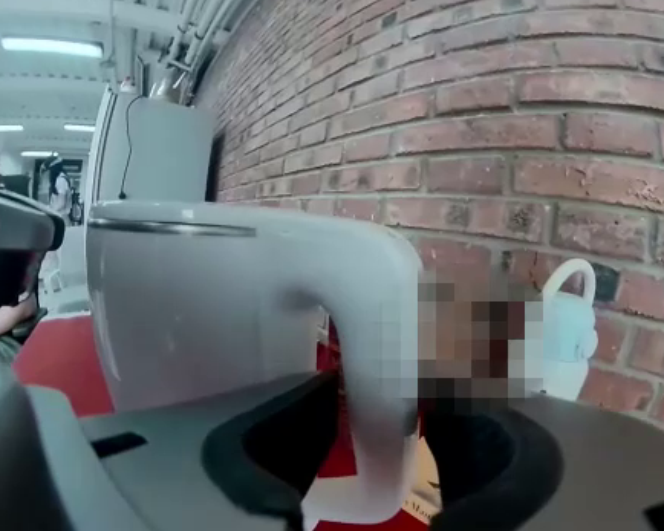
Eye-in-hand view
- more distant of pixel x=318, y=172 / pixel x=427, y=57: Pixel x=318, y=172.
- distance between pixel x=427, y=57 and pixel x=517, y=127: 20.6 cm.
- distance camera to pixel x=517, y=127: 20.0 cm.
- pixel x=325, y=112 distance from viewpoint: 47.5 cm.
